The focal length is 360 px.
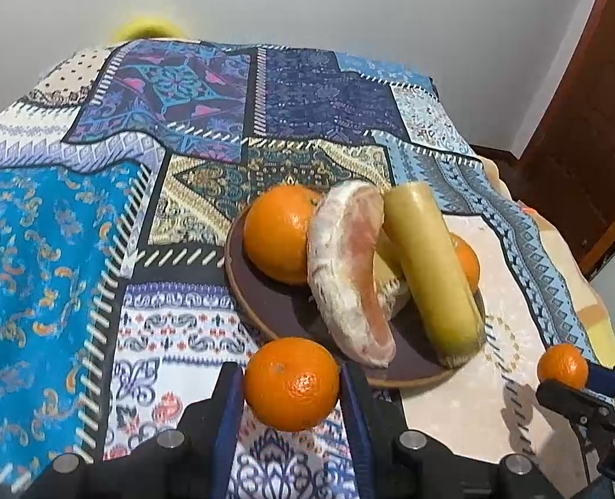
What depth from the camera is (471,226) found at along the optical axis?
34.8 cm

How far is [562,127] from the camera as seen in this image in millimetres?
1618

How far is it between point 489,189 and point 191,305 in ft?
1.389

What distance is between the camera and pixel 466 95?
5.262 feet

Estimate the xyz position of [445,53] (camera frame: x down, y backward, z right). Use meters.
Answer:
(-0.916, -1.384, 0.636)

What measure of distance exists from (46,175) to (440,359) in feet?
1.082

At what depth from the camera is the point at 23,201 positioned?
0.206 m

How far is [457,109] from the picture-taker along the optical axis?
1.667 m

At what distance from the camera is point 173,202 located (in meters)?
0.276

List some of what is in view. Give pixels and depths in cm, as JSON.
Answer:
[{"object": "yellow-green cylinder", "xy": [433, 268], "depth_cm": 19.7}, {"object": "brown plate", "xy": [248, 308], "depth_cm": 19.5}, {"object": "patchwork cloth", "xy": [3, 268], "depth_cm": 16.7}, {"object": "peeled pomelo wedge", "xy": [346, 279], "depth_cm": 18.1}]

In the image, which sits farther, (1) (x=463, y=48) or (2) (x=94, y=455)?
(1) (x=463, y=48)

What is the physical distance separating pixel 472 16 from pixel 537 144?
96.4 cm

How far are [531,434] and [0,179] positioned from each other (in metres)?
0.474

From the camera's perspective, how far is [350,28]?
119.7 centimetres

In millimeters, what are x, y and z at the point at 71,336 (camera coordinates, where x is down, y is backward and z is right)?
(48, -172, -138)

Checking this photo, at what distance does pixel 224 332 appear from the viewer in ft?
0.652

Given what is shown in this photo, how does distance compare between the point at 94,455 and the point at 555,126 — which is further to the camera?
the point at 555,126
